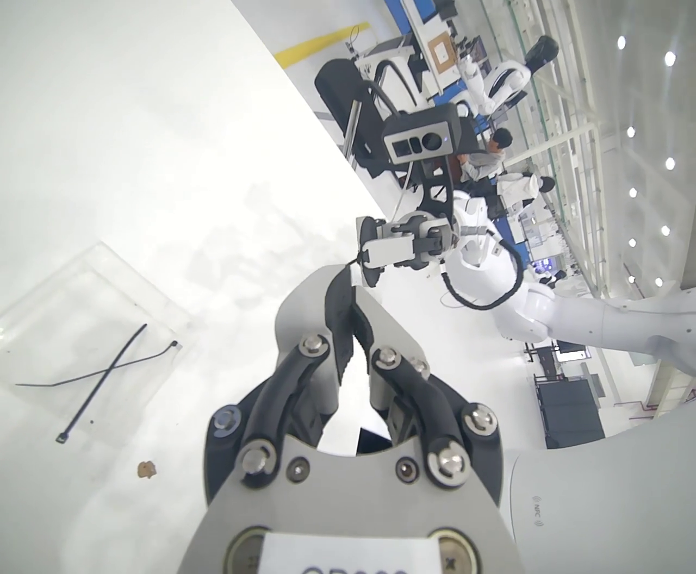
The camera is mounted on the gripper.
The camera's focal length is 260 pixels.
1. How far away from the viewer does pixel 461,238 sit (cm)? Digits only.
32.6
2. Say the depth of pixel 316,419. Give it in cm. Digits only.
8.9
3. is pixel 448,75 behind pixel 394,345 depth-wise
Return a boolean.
true
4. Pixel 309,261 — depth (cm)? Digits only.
38.2
